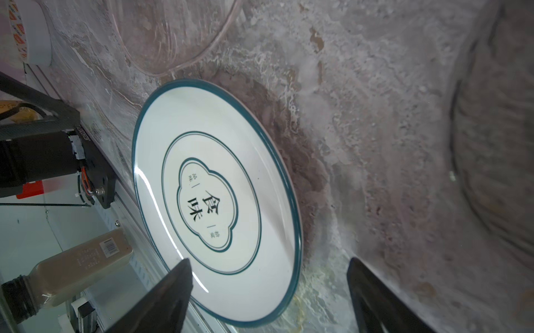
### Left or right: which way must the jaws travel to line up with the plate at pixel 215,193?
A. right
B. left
B

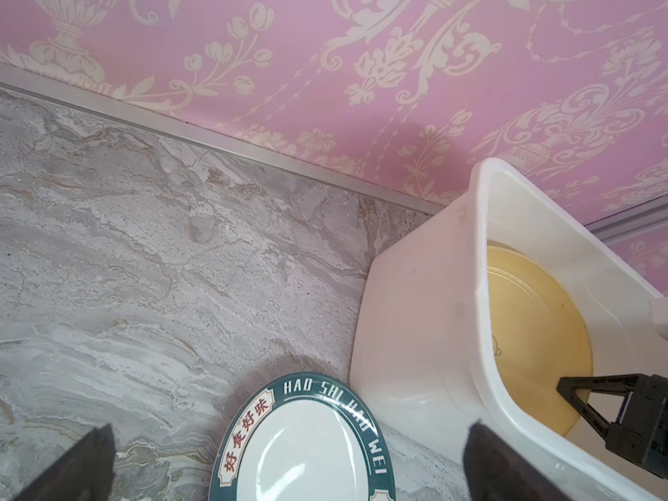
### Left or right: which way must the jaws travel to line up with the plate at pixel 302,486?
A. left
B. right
B

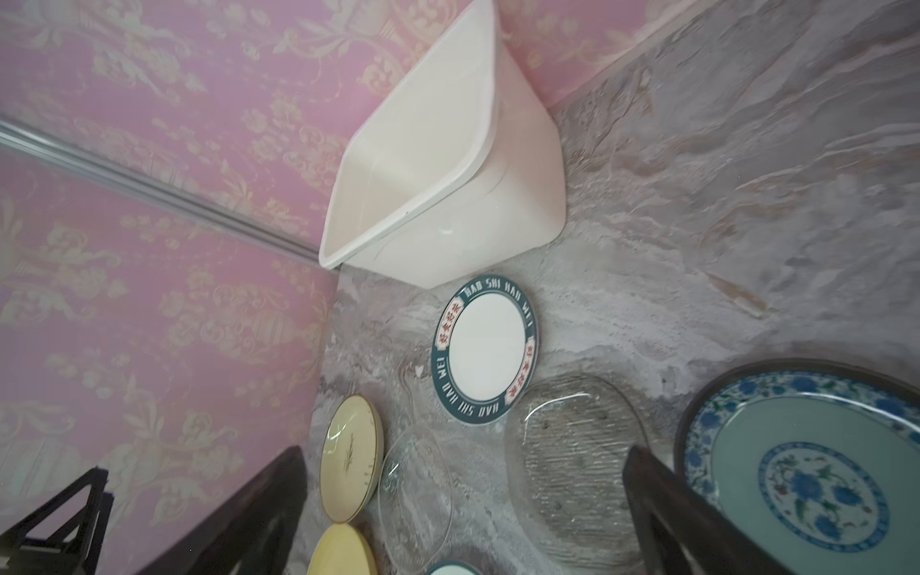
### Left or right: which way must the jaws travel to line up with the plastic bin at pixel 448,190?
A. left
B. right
A

